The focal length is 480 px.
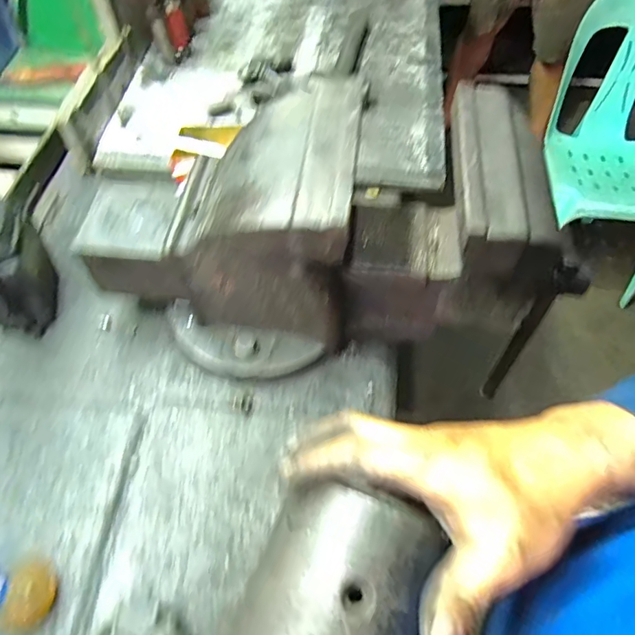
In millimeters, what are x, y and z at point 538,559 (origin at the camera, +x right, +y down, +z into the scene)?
(109, 119, 238)

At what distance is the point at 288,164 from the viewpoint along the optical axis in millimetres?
433

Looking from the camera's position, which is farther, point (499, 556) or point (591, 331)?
point (591, 331)

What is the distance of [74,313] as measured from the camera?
2.153ft

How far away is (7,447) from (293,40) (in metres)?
0.89

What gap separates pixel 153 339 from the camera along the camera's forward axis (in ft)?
2.08

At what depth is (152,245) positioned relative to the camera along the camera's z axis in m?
0.52

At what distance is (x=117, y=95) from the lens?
81.2 centimetres

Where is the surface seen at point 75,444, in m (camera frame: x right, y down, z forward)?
(-0.285, 0.149, 0.566)

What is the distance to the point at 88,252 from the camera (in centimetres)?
53.4

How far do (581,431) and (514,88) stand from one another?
7.841ft

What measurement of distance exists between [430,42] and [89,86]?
2.062 ft

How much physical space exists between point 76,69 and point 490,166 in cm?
105.1

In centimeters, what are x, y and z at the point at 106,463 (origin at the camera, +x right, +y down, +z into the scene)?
(-24.3, 16.8, 55.4)

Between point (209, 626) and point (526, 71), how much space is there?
2400mm

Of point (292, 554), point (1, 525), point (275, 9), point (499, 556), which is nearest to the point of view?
point (499, 556)

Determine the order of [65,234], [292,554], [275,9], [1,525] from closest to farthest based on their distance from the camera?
1. [292,554]
2. [1,525]
3. [65,234]
4. [275,9]

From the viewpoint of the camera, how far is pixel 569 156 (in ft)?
4.81

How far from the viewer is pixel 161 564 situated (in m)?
0.50

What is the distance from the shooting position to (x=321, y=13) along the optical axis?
1.04 m

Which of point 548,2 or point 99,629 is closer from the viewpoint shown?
point 99,629

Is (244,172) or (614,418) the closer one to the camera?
(614,418)

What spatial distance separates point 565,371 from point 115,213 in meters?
1.53
